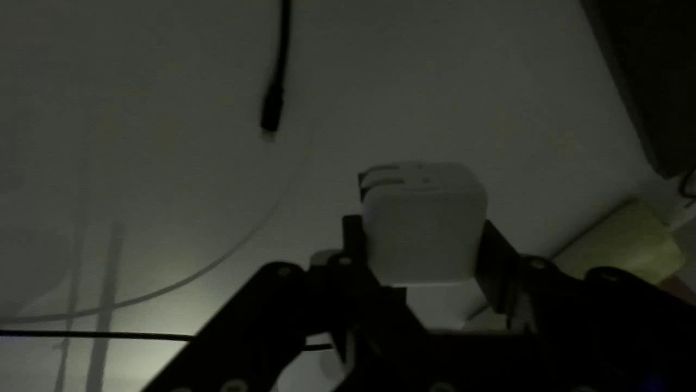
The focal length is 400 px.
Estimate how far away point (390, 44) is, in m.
0.176
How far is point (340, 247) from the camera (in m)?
0.266
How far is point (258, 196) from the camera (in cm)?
21.5
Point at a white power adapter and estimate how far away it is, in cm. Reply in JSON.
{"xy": [424, 197], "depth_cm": 13.4}
